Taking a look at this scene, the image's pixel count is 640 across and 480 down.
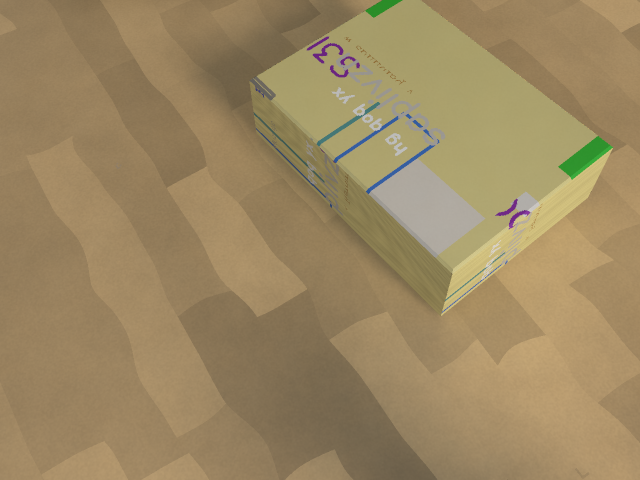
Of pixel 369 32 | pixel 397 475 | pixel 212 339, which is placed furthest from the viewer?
pixel 369 32

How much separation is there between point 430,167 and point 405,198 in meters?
0.01

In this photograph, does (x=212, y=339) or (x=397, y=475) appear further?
(x=212, y=339)

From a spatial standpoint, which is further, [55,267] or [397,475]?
[55,267]

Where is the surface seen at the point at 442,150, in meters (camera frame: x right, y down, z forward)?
(0.036, -0.026, 0.222)

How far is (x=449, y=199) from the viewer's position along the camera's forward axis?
21.3cm

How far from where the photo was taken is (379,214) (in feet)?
0.71

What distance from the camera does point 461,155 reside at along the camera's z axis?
0.726 feet

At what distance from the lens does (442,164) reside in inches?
8.65

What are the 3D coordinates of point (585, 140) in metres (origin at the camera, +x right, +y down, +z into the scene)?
(0.078, -0.029, 0.223)

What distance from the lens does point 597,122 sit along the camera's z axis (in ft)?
0.86

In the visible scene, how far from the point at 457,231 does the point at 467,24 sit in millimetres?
114

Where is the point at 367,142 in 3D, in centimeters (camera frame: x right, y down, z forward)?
(1.4, -2.9, 22.4)

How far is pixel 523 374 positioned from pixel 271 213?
9.1cm

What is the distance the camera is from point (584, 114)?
264 mm

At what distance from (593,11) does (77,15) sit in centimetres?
19.7

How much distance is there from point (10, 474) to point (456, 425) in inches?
4.74

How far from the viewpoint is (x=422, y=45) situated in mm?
244

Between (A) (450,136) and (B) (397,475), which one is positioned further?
(A) (450,136)

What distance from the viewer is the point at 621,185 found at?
249mm

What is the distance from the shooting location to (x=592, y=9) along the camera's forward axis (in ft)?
0.95

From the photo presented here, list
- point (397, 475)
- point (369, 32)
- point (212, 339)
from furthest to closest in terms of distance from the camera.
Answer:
1. point (369, 32)
2. point (212, 339)
3. point (397, 475)

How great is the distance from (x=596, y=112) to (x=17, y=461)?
21.4cm
